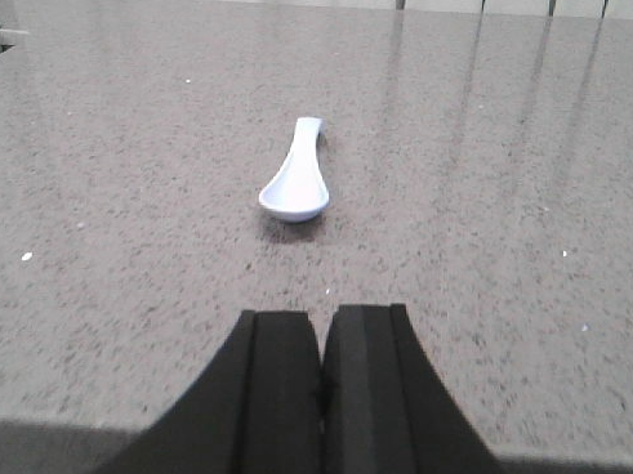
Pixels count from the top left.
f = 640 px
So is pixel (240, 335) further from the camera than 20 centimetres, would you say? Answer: no
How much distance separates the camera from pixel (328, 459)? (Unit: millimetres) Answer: 78 millimetres
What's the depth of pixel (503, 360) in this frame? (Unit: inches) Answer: 10.3 inches
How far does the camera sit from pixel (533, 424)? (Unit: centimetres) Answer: 23.4 centimetres
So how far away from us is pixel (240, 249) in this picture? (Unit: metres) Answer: 0.322 metres
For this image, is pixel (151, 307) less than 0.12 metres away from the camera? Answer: no
